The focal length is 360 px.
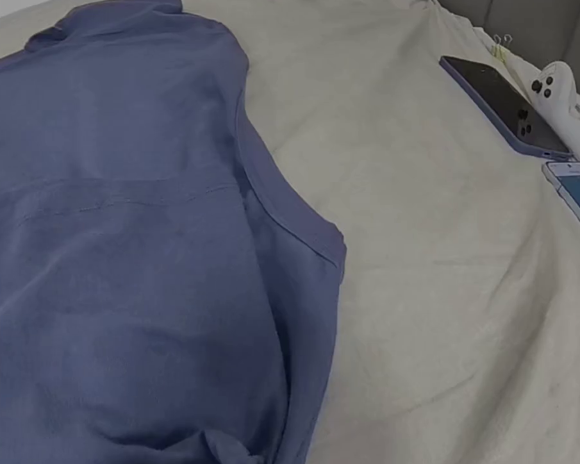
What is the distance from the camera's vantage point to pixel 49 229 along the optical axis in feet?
0.52

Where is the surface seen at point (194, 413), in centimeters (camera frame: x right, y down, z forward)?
(-3.4, 6.5, 11.7)

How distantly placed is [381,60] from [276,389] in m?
0.33

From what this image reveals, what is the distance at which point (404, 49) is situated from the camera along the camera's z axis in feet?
1.22

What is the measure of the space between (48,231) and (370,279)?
16.0 cm

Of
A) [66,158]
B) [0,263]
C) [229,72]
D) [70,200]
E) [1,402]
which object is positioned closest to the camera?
[1,402]

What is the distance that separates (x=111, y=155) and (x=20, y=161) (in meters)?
0.07

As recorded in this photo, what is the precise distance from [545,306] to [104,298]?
22.1 centimetres

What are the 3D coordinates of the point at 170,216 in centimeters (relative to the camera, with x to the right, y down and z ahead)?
(-5.9, -0.9, 17.6)

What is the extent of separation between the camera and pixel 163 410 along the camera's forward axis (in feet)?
0.38

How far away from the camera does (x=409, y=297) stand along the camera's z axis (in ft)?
0.53

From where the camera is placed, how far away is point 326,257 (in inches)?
6.43

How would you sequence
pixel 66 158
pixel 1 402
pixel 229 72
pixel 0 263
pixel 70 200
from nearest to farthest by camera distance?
1. pixel 1 402
2. pixel 0 263
3. pixel 70 200
4. pixel 66 158
5. pixel 229 72

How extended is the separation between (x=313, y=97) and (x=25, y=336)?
0.803 feet

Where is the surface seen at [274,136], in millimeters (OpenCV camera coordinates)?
(-9, -61, 232)

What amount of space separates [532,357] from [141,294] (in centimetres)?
18.5

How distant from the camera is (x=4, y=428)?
97 millimetres

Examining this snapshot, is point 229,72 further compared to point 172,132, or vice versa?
point 229,72

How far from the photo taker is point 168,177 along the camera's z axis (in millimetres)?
195

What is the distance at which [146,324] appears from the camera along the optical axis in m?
0.14

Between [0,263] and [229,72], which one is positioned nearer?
[0,263]

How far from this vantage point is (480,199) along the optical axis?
0.707ft
